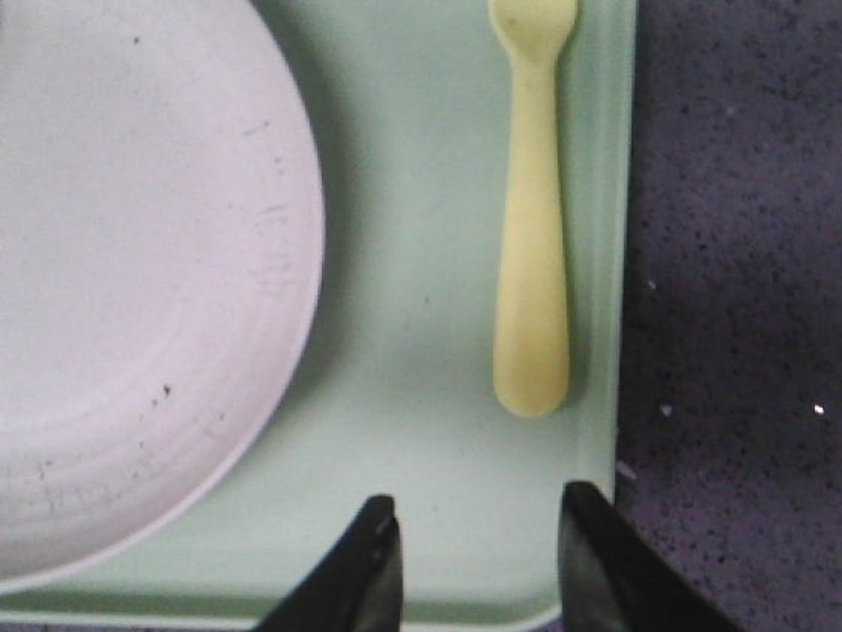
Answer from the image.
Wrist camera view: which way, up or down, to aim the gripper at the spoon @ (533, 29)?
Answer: Up.
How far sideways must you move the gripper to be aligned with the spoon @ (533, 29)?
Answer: Right 1.2 cm.
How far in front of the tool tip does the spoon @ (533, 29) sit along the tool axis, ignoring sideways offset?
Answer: 13.4 cm.
